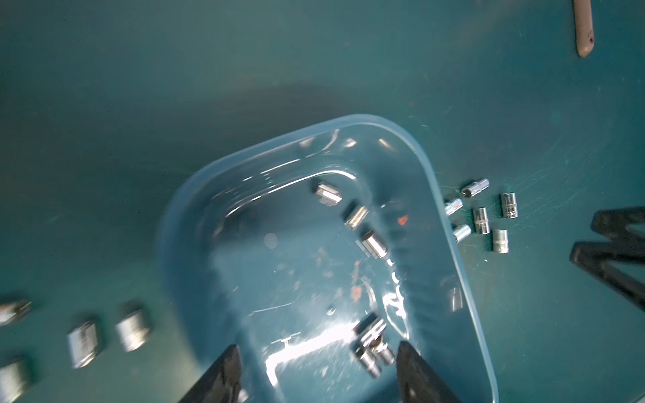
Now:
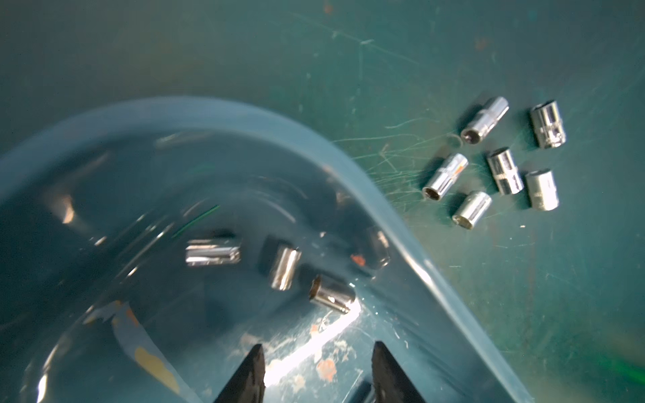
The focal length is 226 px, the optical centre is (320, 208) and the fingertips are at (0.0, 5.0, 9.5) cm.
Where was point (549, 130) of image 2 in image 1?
[509, 207]
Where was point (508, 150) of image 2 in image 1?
[485, 208]
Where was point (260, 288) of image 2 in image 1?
[338, 225]
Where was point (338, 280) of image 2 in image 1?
[381, 238]
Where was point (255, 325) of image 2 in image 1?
[328, 245]
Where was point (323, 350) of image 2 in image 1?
[357, 280]
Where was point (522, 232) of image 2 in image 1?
[485, 264]
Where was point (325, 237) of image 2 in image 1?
[384, 209]
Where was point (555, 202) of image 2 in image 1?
[506, 249]
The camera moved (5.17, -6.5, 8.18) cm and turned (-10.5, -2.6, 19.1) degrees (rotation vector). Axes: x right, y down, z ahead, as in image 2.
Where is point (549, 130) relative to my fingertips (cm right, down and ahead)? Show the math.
In image 1: (509, 207)
Lens distortion: small, but non-square pixels can throw off triangulation
Depth ≈ 14.0 cm
Right of the camera ≈ 14.3 cm
Down from the camera ≈ -4.6 cm
Offset = (right, down, depth) - fingertips = (14.3, -4.6, 14.0) - (0.0, 5.0, 9.5) = (14.3, -9.6, 4.5) cm
Would closing now pinch that exact spot? no
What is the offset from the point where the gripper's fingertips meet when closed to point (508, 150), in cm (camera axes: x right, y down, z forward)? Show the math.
In image 1: (485, 208)
Lens distortion: small, but non-square pixels can throw off triangulation
Depth ≈ 13.6 cm
Right of the camera ≈ 11.4 cm
Down from the camera ≈ -3.3 cm
Offset = (right, down, depth) - fingertips = (11.4, -3.3, 13.6) - (0.0, 5.0, 9.5) = (11.4, -8.3, 4.1) cm
Would closing now pinch that exact spot? no
